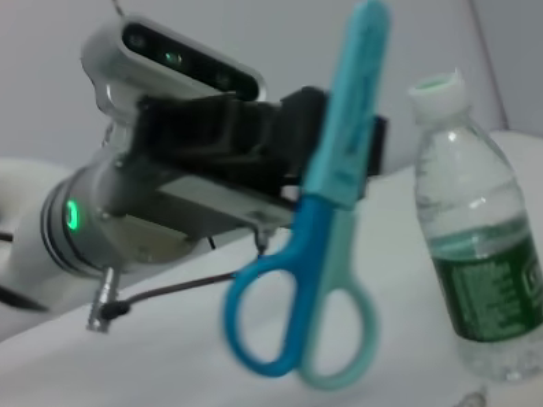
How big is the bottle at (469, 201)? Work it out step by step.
Actual span ~ 18.1 cm
Opposite edges: (432, 78), (522, 379)
Span in pixels = sqrt((522 - 432)**2 + (379 - 78)**2) = 314 px
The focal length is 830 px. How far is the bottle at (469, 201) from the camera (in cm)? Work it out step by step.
Distance from the camera = focal length * actual span / span in pixels = 830 * 18.1 / 314 = 47.8 cm
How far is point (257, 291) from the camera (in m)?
0.730
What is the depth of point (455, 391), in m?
0.494
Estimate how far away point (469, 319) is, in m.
0.476
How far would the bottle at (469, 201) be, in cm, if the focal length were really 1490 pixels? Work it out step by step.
Distance from the camera = focal length * actual span / span in pixels = 1490 * 18.1 / 314 = 85.9 cm
